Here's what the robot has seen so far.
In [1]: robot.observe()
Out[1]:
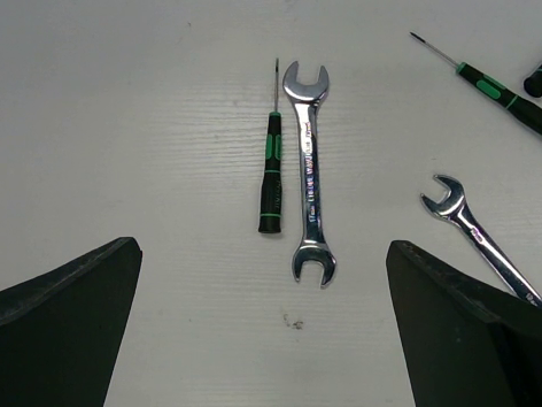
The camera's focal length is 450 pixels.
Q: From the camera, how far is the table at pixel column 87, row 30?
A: Approximately 39.2 centimetres.
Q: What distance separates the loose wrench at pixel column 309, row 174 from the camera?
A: Approximately 35.5 centimetres.
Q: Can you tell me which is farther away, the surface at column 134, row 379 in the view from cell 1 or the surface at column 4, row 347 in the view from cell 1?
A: The surface at column 134, row 379 in the view from cell 1.
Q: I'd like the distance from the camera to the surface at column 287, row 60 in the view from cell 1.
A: Approximately 37.2 centimetres.
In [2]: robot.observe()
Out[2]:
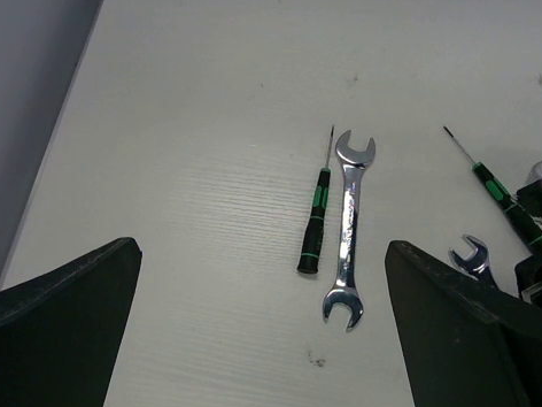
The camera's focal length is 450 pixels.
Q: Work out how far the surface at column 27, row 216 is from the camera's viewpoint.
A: Approximately 41.5 centimetres.
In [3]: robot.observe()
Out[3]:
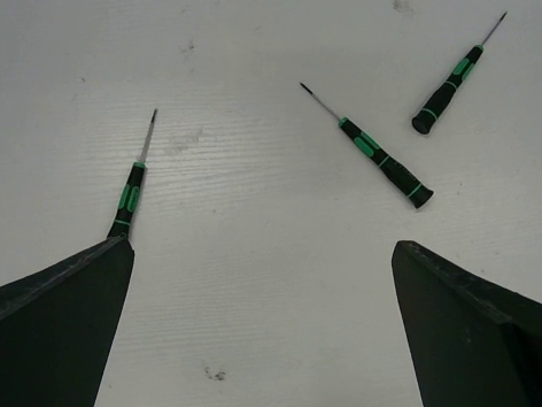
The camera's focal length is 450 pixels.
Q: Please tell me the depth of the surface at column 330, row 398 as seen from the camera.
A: Approximately 35.0 centimetres.
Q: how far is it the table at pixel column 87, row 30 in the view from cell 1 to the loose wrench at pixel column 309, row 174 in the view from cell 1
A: Approximately 23.3 centimetres.
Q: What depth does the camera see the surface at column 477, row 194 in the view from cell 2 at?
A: Approximately 40.5 centimetres.
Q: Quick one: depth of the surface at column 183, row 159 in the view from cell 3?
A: Approximately 37.0 centimetres.
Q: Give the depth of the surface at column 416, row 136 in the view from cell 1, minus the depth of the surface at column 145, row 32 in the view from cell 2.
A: -12.2 centimetres.
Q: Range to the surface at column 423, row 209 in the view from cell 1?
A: Approximately 34.6 centimetres.
